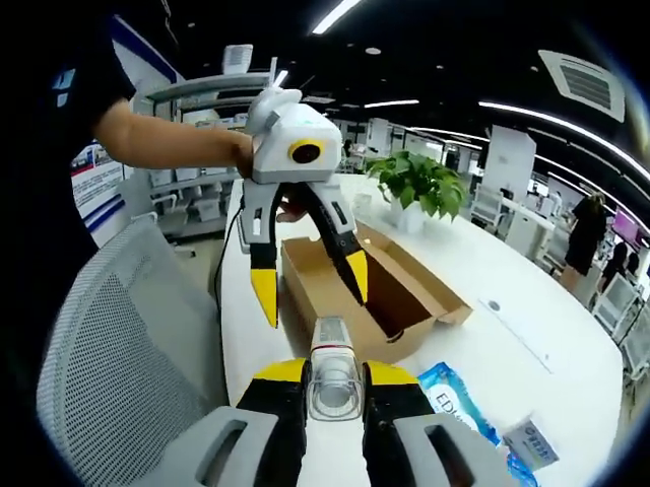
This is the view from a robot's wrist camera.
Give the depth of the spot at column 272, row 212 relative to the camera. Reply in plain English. Along the camera's viewing axis, the spot at column 272, row 212 is 18.4 cm out.
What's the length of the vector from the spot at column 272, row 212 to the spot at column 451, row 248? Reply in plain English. Measured in 3D, the distance from the spot at column 272, row 212 to the spot at column 451, row 248 is 71.1 cm.
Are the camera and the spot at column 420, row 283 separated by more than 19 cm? yes
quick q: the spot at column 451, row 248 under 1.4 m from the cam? yes
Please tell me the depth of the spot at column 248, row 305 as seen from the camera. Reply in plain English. From the lens, the spot at column 248, row 305 is about 38.7 cm away.
